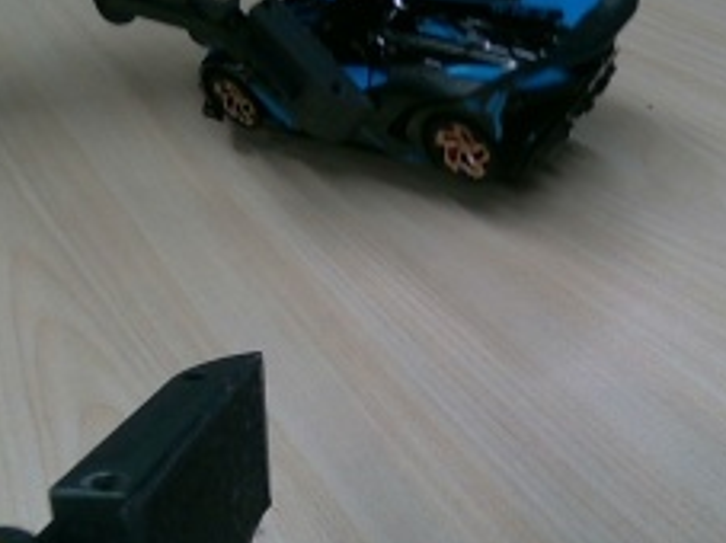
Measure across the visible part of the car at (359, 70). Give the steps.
True size ~ 13.1 cm
Edge pixels: (203, 70), (615, 70)
Apparent size = 615 - 203 = 412 px
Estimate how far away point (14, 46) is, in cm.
34.4
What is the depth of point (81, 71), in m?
0.31
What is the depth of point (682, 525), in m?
0.14
